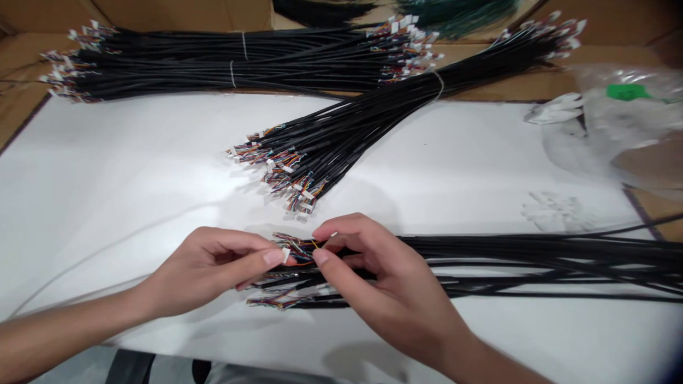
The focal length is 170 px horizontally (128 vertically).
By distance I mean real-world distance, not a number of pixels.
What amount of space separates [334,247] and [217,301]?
14.3 centimetres

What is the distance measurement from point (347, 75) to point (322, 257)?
1.065 feet

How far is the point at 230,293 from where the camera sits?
0.153 meters

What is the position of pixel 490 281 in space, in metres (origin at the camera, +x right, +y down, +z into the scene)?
(0.140, 0.120, 0.231)

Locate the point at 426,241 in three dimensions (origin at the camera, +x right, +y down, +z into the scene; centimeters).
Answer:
(8.2, 6.8, 21.7)

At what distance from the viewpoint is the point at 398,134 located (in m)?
0.291

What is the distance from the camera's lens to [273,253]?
118 millimetres

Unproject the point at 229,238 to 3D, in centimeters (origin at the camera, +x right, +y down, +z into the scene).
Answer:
(-8.2, 4.7, 11.1)

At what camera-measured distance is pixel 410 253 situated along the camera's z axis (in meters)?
0.123

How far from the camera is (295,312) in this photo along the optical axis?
0.164 metres

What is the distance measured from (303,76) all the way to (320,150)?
0.166m

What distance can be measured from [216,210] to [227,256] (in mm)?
87

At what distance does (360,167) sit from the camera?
248 millimetres

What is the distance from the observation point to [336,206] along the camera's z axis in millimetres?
218

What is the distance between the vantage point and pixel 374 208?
0.231 meters

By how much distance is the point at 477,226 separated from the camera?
25.9 cm

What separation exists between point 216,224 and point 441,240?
0.247 metres
